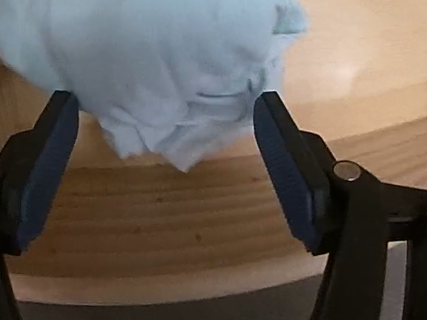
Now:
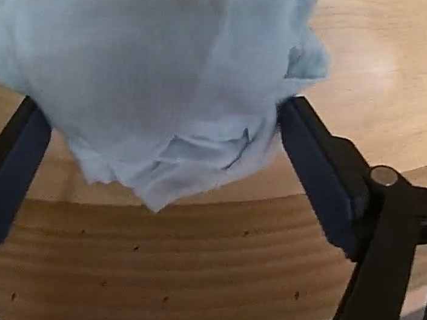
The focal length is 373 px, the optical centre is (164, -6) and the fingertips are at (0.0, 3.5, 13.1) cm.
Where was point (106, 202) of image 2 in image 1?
[128, 165]
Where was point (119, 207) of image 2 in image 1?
[139, 167]
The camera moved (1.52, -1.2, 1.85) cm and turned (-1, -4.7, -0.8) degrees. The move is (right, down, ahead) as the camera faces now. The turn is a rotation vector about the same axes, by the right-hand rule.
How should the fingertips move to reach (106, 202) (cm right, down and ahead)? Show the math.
Same point in image 1: (128, 165)
Lens distortion: too large to triangulate
Estimated depth: about 13.6 cm
Right of the camera: about -2.4 cm
Down from the camera: about 8.7 cm
Offset = (right, down, depth) - fingertips = (-2.4, 8.7, 13.6) - (0.0, 3.5, 13.1) = (-2.4, 5.2, 0.5) cm
Between the fingers? no
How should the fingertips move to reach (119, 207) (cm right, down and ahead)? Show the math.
Same point in image 1: (139, 167)
Lens distortion: too large to triangulate
Estimated depth: about 13.6 cm
Right of the camera: about -1.9 cm
Down from the camera: about 8.9 cm
Offset = (right, down, depth) - fingertips = (-1.9, 8.9, 13.6) - (0.0, 3.5, 13.1) = (-1.9, 5.4, 0.5) cm
Between the fingers? no
